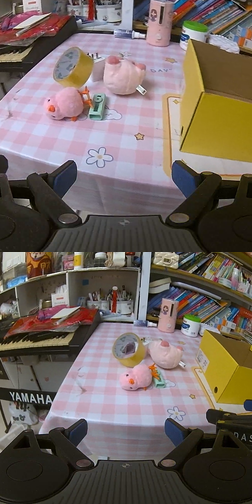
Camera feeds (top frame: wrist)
the round pink plush at (124, 78) measured width (millimetres) ... 83
